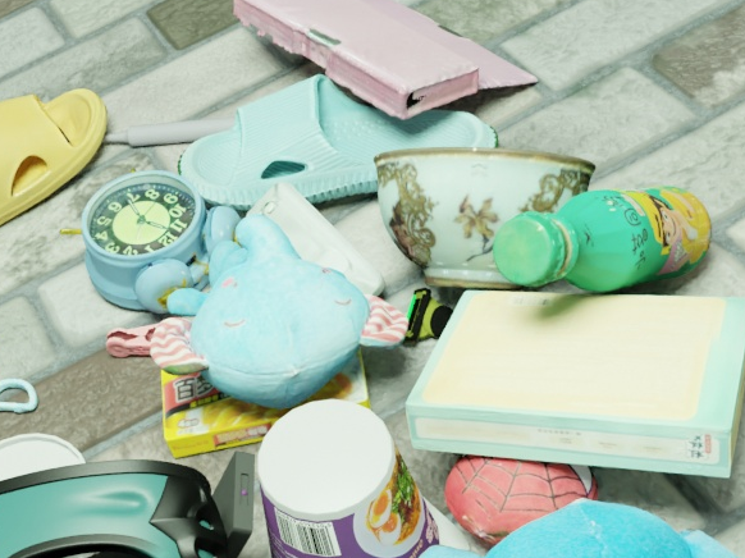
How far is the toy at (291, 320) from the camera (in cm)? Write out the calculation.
Edges: (209, 239), (401, 340)
Real size ~ 15.6 cm
Size in pixels = sqrt((401 - 209)**2 + (340 - 239)**2) = 217 px
Focal length ~ 1170 px
Distance = focal length * real size / size in pixels = 1170 * 15.6 / 217 = 84.1 cm
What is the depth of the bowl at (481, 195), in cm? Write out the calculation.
Edges: (376, 174), (593, 174)
Real size ~ 16.0 cm
Size in pixels = 593 - 376 = 217 px
Distance = focal length * real size / size in pixels = 1170 * 16.0 / 217 = 86.3 cm
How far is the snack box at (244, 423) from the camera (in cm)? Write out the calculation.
Edges: (162, 415), (368, 398)
Real size ~ 15.4 cm
Size in pixels = sqrt((368 - 162)**2 + (415 - 398)**2) = 207 px
Distance = focal length * real size / size in pixels = 1170 * 15.4 / 207 = 87.0 cm
